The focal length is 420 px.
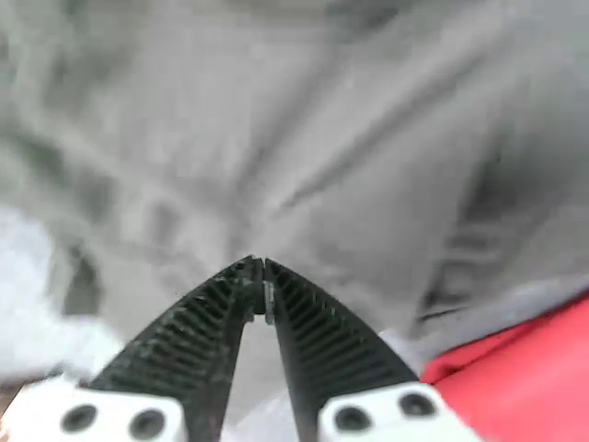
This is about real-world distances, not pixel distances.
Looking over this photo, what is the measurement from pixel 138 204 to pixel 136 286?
0.048m

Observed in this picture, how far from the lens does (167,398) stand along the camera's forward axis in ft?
0.254

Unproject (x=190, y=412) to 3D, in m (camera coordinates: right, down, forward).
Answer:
(-0.018, 0.036, 0.078)

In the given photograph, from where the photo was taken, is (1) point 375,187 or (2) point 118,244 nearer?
(1) point 375,187

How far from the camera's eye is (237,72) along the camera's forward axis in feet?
0.389

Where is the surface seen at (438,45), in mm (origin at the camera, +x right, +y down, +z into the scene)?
(38, -43, 106)

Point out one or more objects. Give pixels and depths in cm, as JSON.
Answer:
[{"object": "red shirt", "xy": [525, 368], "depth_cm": 15.3}]

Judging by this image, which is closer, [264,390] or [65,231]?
[65,231]

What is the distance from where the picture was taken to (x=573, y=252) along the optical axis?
138mm

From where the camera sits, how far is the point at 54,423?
71mm

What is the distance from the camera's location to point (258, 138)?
130 mm

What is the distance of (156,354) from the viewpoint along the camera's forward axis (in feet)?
0.299

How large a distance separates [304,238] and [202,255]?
43 mm

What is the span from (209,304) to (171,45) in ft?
0.237

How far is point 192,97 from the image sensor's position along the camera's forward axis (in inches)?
4.94

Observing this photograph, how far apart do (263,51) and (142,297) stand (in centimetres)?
12.7

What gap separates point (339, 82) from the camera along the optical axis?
0.378 feet

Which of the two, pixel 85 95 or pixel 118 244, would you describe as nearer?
pixel 85 95
